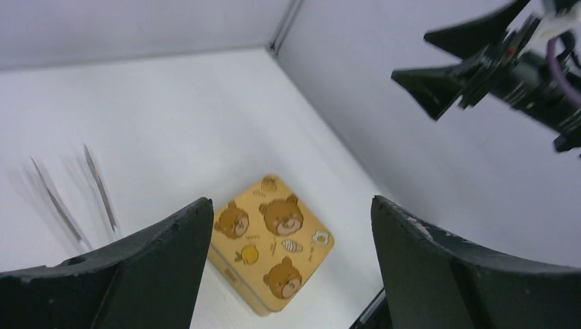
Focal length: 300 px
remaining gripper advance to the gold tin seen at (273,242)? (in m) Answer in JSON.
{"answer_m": 0.132}

